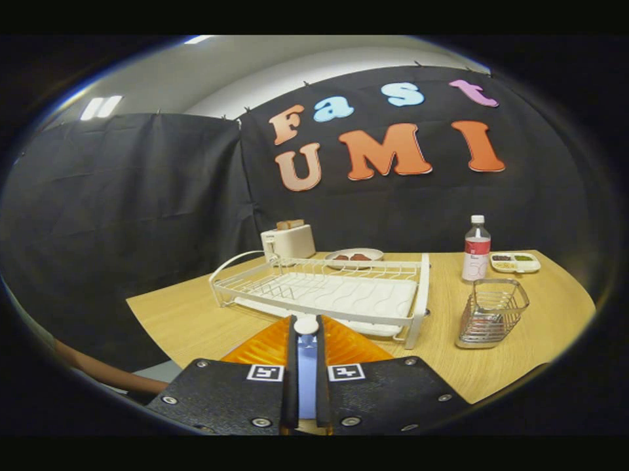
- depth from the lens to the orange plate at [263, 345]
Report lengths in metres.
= 0.092
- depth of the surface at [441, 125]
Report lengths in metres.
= 0.604
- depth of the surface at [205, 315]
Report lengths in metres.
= 0.408
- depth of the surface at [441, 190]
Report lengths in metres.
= 0.675
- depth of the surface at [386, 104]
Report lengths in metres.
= 0.693
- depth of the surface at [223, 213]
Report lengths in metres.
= 1.093
